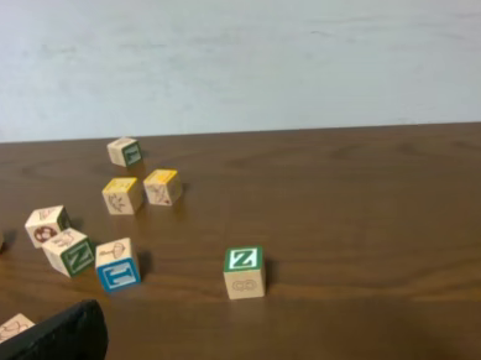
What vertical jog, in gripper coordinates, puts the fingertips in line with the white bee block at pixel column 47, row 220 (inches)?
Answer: The up/down move of the end effector in its own frame that lines it up with the white bee block at pixel column 47, row 220 is 4.9 inches down.
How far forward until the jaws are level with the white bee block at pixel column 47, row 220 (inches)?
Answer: The fingertips would come level with the white bee block at pixel column 47, row 220 after a forward move of 10.8 inches.
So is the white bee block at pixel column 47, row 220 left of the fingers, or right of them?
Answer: In this image, the white bee block at pixel column 47, row 220 sits on the gripper's left.
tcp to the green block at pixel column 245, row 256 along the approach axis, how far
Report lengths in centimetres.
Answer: Only counting the approach direction, the green block at pixel column 245, row 256 is forward of the fingertip plane by 20.4 centimetres.
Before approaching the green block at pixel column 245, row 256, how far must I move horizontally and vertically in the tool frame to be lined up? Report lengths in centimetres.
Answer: To center the green block at pixel column 245, row 256 on the tool axis, the gripper moves 4.2 centimetres left and 11.8 centimetres down.
